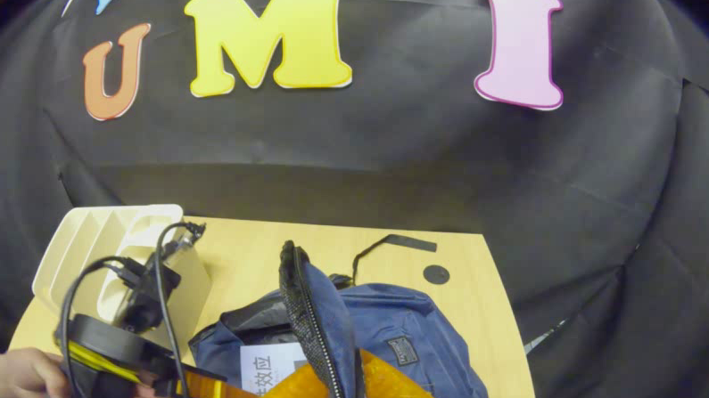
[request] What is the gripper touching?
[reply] It is touching the zippered edge of a dark blue bag.
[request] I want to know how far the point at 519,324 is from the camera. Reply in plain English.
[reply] Roughly 78.2 cm.
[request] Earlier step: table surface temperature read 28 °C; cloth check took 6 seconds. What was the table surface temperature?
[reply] 28 °C
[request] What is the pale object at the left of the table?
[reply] It is a cream plastic bin with divided compartments.
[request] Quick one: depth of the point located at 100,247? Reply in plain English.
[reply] Roughly 35.9 cm from the viewpoint.
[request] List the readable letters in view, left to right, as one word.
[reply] UMI
